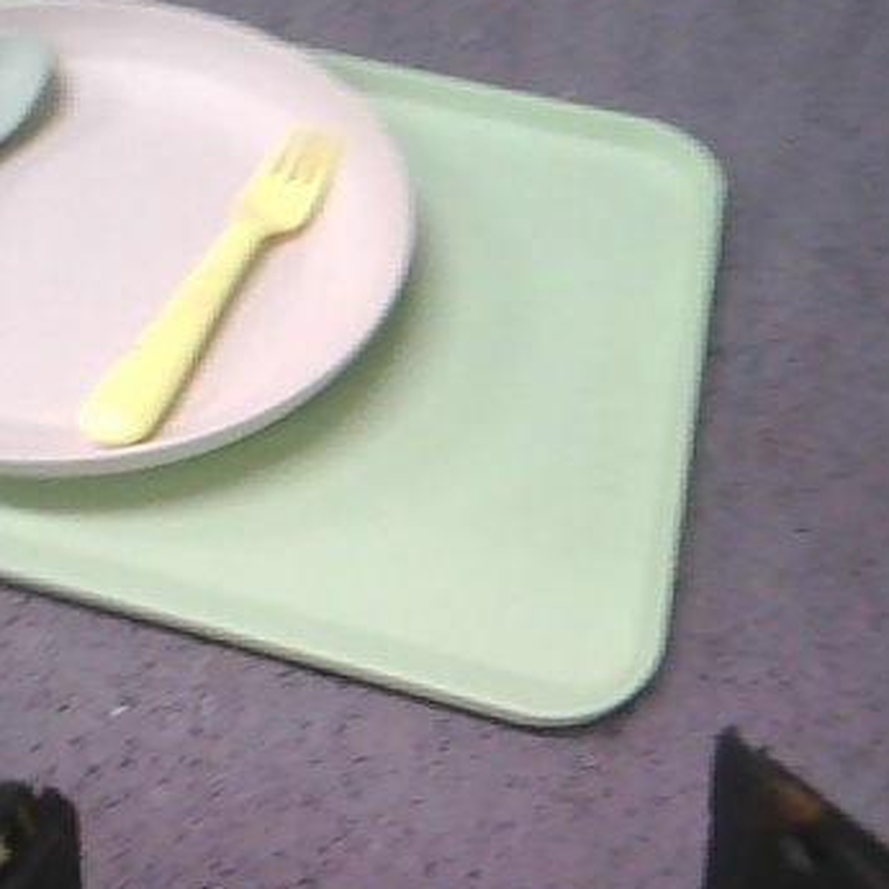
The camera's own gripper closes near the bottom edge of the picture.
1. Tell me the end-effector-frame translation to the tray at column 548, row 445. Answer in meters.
right by 0.054 meters, down by 0.046 meters and forward by 0.278 meters
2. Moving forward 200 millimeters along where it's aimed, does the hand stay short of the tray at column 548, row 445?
yes
